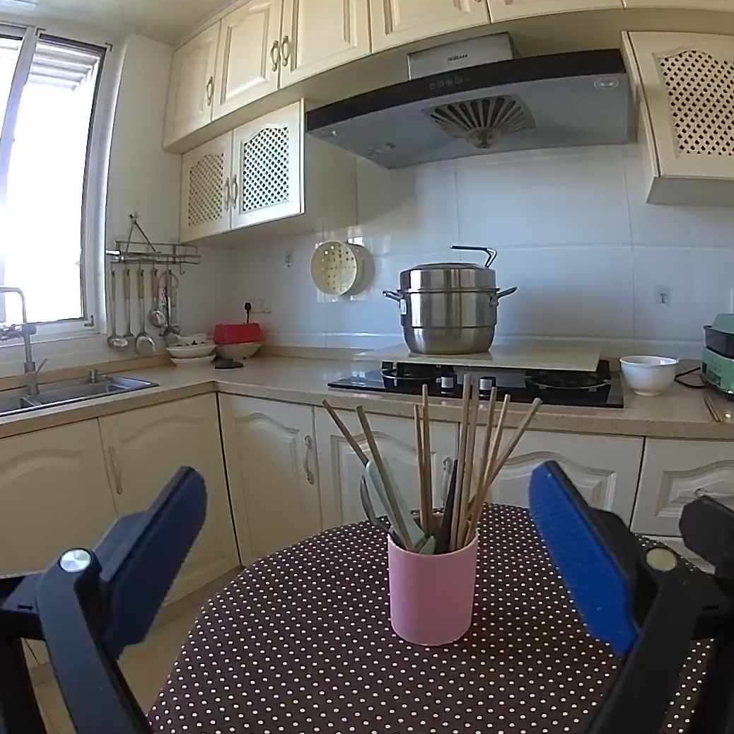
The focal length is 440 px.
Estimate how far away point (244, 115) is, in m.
1.453
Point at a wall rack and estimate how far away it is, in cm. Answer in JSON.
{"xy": [150, 259], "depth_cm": 167.9}
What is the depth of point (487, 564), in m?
0.455
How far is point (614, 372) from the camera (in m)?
1.139
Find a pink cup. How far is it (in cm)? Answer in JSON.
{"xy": [433, 587], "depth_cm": 32.7}
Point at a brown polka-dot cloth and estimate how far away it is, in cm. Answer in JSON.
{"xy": [306, 691], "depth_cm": 27.6}
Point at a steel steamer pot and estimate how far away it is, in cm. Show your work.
Pixel: (450, 310)
Opposite edges: (402, 333), (496, 285)
Apparent span = √((496 − 402)² + (333 − 285)²) = 106 px
Physical span ≈ 29.3 cm
Depth = focal length × physical span ÷ apparent span = 440 × 29.3 ÷ 106 = 121.6 cm
